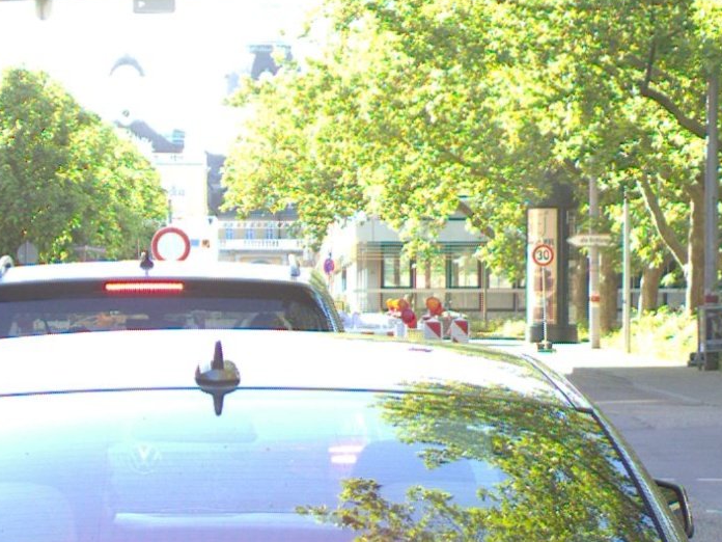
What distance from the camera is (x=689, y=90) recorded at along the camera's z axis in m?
69.7

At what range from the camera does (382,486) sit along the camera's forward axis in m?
6.43

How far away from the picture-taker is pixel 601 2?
6584 centimetres

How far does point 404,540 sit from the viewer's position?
536 centimetres

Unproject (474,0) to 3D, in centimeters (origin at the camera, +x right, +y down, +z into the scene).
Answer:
(235, -557, 7391)

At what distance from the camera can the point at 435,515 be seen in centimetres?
534

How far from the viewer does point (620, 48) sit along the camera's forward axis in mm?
77387

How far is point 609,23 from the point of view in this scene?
233ft

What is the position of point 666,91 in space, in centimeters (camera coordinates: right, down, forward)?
(624, -364, 7279)

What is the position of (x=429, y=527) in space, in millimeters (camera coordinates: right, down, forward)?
(106, 393, 5472)

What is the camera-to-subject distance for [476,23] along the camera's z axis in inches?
2839

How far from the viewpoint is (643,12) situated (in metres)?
66.7
